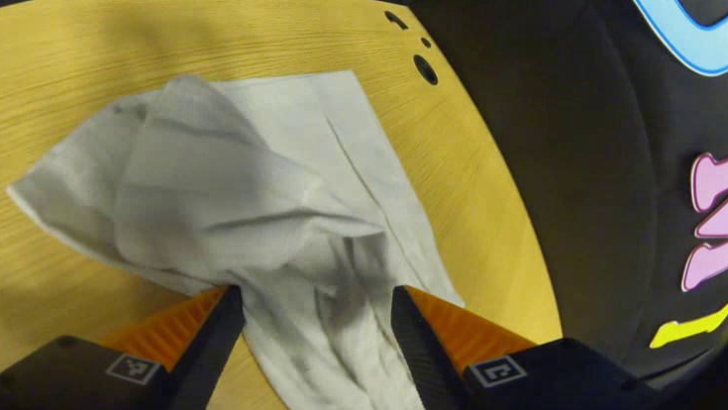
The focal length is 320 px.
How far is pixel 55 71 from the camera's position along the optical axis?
86 mm

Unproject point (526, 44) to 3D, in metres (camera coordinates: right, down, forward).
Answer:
(0.263, -0.262, 0.383)

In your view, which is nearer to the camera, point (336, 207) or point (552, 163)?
point (336, 207)

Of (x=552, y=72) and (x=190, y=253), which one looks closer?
(x=190, y=253)

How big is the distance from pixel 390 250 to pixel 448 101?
0.309 metres

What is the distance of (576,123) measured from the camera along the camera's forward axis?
39.7cm

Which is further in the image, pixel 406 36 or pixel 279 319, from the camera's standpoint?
pixel 406 36

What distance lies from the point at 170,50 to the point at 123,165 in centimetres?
9.4

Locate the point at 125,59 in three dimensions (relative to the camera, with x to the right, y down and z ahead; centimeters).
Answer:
(-13.0, -8.6, 11.9)

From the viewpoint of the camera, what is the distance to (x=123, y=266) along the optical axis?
0.105 metres

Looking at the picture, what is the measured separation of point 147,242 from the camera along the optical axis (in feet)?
0.372

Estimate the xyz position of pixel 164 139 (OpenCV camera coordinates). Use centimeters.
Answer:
(-9.4, -3.3, 12.5)

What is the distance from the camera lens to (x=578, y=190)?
1.447ft

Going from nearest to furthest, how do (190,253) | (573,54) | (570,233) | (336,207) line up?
1. (190,253)
2. (336,207)
3. (573,54)
4. (570,233)

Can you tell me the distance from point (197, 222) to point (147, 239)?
2.5cm

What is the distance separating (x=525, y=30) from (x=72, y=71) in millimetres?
533

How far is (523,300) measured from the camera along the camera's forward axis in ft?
1.382

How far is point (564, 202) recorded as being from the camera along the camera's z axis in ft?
1.537

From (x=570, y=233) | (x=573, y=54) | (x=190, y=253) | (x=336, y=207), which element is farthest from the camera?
(x=570, y=233)

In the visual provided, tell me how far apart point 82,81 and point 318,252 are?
0.166m

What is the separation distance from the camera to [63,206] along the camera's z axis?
0.088 meters

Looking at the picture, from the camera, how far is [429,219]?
28.7 cm

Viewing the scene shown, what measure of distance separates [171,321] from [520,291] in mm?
451
